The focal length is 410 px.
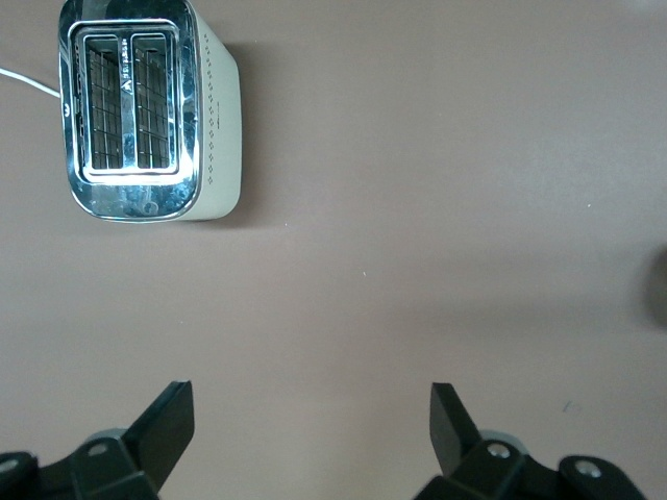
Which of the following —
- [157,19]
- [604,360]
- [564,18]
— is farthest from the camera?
[604,360]

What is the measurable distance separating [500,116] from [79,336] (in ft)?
2.397

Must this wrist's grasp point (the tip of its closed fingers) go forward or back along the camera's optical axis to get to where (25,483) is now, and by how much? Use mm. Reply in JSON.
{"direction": "back", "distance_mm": 68}

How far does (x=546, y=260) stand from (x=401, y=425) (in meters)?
0.334

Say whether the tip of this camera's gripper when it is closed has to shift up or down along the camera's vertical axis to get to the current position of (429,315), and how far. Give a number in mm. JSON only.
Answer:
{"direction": "down", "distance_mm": 30}

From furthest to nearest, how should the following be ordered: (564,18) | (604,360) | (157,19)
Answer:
(604,360)
(564,18)
(157,19)

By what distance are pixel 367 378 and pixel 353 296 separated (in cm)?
13.1

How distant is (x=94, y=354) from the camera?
0.644m

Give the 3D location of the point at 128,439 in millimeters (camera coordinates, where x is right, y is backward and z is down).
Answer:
(-60, -116, 54)

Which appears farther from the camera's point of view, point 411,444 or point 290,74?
point 411,444

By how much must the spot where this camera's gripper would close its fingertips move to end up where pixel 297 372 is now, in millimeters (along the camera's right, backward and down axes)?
(-51, -466, 122)

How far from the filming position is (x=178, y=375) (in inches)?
25.21

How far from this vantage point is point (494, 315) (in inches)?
23.88

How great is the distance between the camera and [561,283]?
1.959ft

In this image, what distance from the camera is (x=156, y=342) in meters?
0.636

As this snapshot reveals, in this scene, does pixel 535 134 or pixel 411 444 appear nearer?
pixel 535 134

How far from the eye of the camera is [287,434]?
2.104ft

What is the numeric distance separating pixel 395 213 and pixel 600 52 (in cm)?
36.3

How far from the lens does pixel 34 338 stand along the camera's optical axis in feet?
2.117

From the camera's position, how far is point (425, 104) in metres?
0.581

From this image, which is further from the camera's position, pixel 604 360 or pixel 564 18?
pixel 604 360

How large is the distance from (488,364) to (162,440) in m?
0.577

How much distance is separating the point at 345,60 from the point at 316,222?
0.237 m

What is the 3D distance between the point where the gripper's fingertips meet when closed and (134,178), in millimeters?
374

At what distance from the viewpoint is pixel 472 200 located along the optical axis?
591 mm

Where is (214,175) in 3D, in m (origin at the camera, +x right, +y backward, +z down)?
(-0.144, -0.475, -0.093)

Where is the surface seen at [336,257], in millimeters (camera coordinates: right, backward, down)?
(-1, -609, 5)
